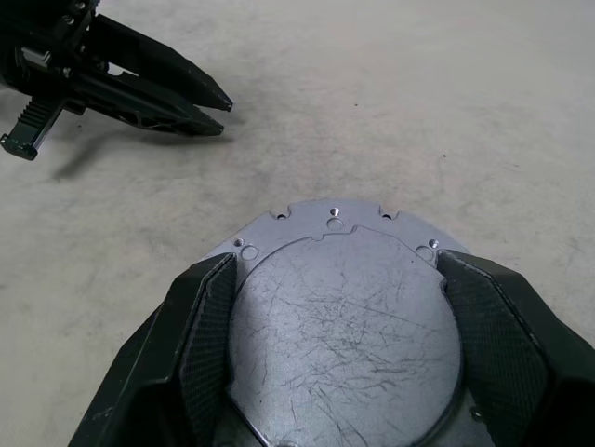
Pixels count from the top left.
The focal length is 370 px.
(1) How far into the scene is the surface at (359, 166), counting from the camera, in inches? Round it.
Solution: 7
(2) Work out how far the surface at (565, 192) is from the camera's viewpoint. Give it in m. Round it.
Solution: 0.17
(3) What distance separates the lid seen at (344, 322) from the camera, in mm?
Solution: 91
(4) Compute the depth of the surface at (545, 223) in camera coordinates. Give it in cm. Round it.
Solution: 15
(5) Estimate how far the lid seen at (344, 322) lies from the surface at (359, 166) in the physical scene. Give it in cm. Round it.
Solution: 11
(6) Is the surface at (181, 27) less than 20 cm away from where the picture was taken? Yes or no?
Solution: no
